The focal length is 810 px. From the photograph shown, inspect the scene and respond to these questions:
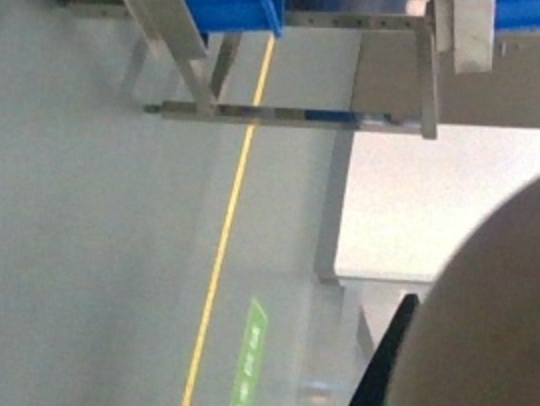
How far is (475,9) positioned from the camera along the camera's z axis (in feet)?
4.09

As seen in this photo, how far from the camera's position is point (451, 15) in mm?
1278

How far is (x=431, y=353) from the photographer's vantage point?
97 mm

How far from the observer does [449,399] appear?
0.09 m

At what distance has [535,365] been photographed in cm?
8.6

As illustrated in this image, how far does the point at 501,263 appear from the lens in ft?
0.31
